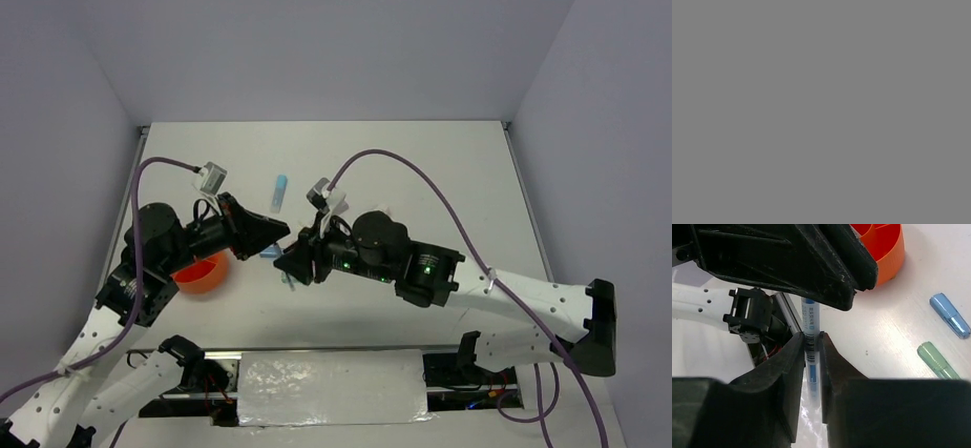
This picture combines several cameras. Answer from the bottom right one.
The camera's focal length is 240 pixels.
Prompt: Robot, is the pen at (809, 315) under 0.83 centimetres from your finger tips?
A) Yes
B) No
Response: B) No

